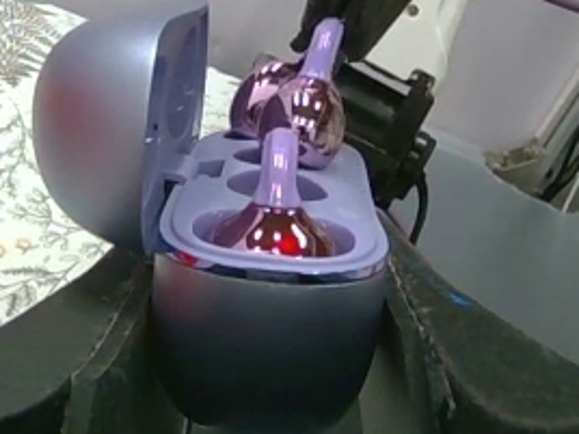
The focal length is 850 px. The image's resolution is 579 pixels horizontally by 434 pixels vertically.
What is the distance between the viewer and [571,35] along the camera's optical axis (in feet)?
2.55

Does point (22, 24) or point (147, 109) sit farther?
point (22, 24)

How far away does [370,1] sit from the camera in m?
0.13

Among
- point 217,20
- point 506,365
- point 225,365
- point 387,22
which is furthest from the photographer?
point 217,20

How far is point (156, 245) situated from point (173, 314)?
0.02 m

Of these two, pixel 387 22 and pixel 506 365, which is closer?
pixel 506 365

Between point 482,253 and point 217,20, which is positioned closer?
point 482,253

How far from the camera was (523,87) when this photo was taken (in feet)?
2.65

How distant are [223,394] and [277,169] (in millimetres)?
32

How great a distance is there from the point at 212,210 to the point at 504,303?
1.806 feet

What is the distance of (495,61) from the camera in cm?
79.4

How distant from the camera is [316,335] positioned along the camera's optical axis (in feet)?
0.30

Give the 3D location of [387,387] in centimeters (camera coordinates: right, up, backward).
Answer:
(0.8, -1.5, -7.5)

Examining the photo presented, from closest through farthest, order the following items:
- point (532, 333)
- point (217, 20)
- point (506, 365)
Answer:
point (506, 365) < point (532, 333) < point (217, 20)

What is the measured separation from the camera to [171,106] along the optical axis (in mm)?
121

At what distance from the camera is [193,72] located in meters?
0.13

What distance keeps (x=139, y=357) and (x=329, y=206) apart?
0.04 meters

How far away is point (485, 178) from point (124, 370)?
0.74 meters

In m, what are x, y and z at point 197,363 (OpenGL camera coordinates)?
(-0.009, -0.014, -0.082)

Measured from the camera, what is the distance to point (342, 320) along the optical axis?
9.5 centimetres

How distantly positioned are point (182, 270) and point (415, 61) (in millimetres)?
384

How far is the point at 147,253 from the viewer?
0.12 metres

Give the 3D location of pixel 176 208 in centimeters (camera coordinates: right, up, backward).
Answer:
(-1.5, 0.1, -11.3)
